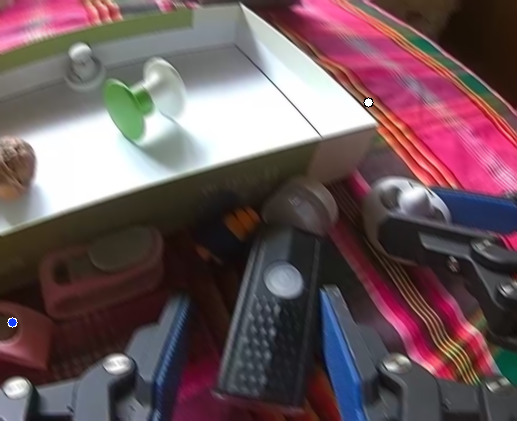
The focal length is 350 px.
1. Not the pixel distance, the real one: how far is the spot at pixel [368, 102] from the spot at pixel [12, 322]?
Estimated: 24.0 cm.
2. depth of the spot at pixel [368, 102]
It's about 23.0 cm away.
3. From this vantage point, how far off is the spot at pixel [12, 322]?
The spot at pixel [12, 322] sits about 9.1 cm away.
